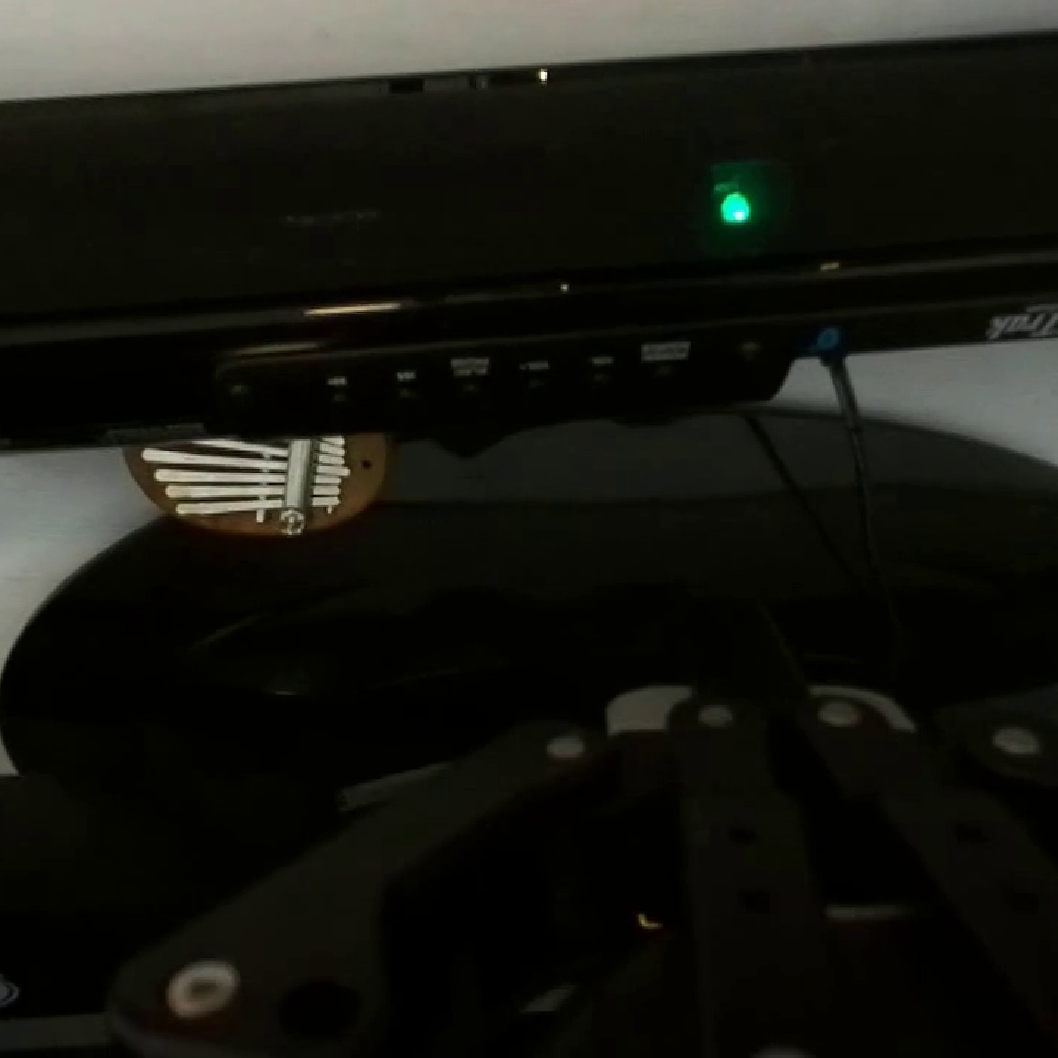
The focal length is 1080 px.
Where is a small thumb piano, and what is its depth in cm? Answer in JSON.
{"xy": [257, 484], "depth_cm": 27.6}
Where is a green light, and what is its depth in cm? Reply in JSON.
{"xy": [733, 206], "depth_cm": 21.5}
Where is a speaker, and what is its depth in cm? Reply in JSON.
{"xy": [97, 235], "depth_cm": 21.1}
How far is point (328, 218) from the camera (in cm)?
21.4
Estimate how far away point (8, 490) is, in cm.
30.8
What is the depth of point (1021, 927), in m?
0.086
